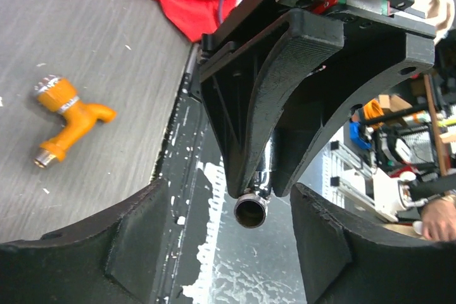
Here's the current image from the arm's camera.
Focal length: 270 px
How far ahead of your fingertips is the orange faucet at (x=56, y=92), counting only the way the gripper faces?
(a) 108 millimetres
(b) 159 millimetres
b
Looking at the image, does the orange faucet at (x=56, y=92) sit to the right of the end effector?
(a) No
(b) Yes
a
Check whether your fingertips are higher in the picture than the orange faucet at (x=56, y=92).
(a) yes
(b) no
b
